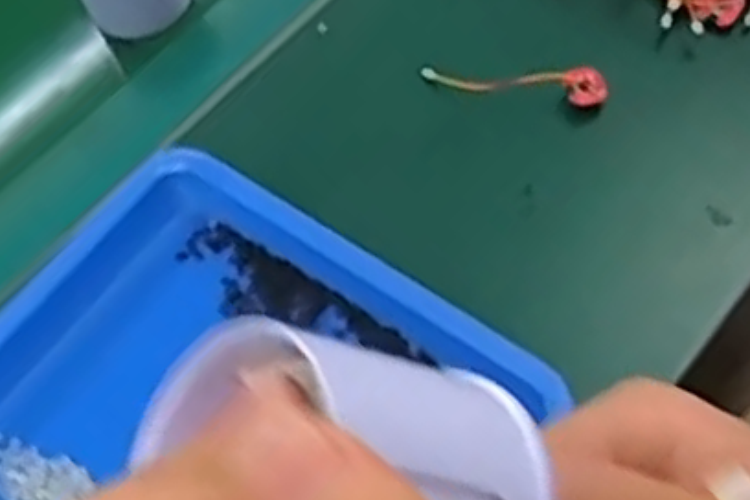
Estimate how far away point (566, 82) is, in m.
0.52
